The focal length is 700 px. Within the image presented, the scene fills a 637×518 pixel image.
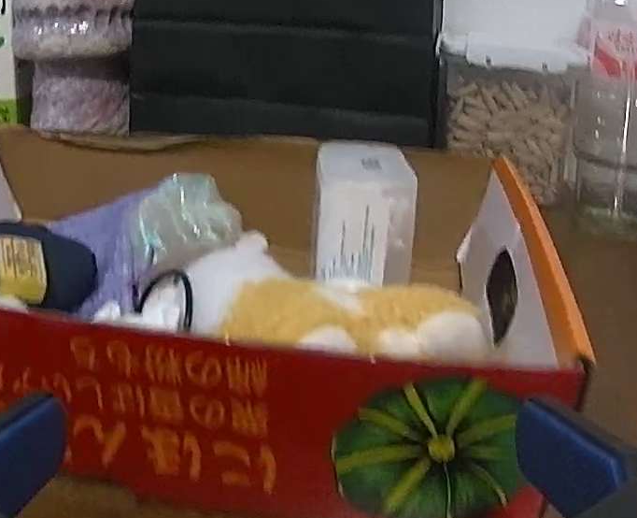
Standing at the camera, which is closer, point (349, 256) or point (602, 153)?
point (349, 256)

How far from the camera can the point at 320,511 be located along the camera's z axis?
20.8 centimetres

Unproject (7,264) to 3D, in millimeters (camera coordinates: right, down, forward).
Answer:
(-133, 3, 277)

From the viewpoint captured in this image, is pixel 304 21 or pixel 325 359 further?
pixel 304 21

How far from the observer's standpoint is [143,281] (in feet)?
1.050

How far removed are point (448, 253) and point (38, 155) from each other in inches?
10.47

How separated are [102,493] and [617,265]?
0.355m

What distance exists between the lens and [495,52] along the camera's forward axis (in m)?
0.491

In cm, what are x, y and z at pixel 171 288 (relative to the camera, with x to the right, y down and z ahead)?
(-6.1, 1.2, 28.3)

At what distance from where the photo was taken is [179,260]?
0.326 metres

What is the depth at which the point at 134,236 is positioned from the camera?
0.336 metres

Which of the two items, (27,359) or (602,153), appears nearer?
(27,359)

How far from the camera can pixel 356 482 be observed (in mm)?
200

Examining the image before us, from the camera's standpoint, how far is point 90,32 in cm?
56.3

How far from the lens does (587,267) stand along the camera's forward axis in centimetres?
42.8

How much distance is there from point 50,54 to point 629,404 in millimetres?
532

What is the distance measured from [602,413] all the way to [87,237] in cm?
29.7

